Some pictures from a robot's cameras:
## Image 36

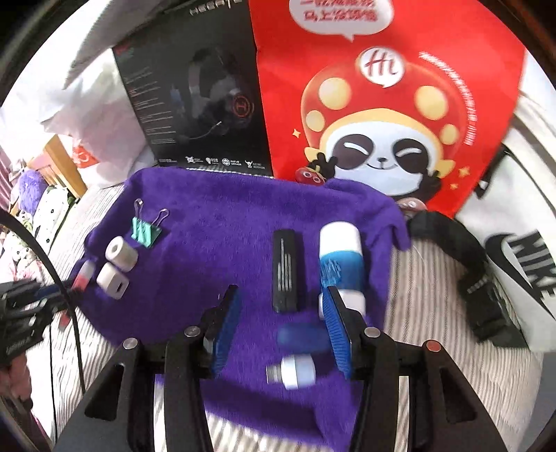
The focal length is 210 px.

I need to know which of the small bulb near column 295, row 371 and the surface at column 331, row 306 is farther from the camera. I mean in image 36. small bulb near column 295, row 371
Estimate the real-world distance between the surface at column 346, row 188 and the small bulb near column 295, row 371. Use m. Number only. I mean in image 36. 0.163
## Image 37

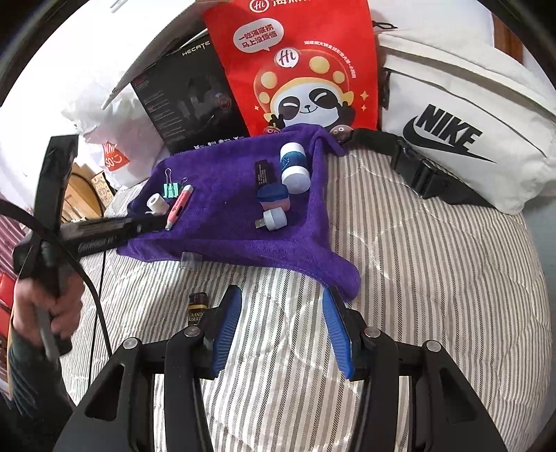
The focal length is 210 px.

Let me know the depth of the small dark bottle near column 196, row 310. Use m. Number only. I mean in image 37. 0.207
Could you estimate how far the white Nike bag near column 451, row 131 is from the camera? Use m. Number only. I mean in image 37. 0.182
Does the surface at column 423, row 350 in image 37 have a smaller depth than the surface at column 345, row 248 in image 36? yes
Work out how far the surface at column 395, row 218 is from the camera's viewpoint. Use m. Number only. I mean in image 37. 0.224
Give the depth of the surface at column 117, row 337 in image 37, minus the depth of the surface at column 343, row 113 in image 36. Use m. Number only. 0.064
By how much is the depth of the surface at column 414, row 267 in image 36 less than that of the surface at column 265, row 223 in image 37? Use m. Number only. 0.051
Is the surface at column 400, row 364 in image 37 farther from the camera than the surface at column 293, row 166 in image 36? no
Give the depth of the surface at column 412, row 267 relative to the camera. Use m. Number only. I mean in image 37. 0.186
